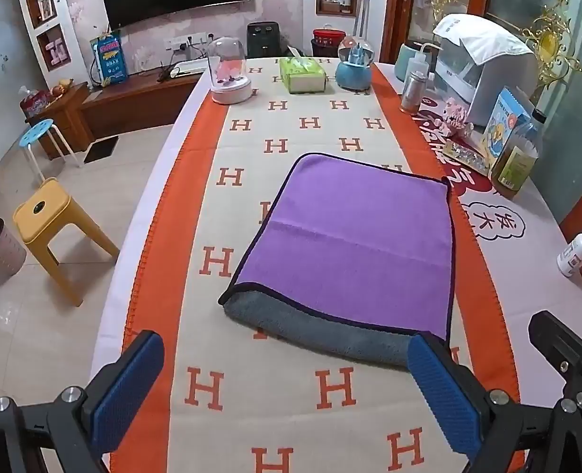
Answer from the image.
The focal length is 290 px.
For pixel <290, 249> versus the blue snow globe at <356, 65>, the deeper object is the blue snow globe at <356, 65>.
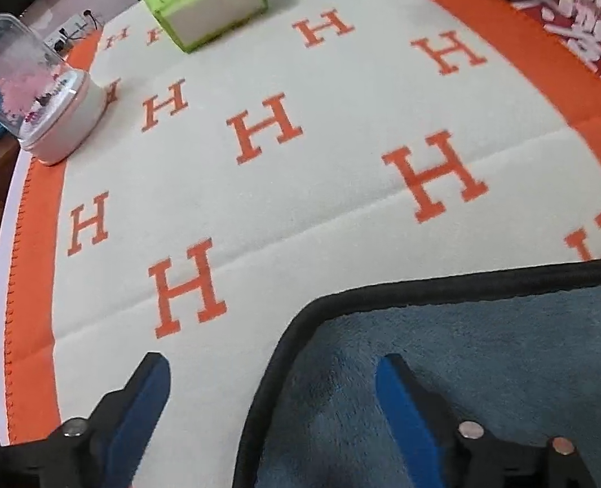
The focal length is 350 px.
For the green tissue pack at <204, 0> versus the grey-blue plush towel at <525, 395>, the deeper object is the green tissue pack.
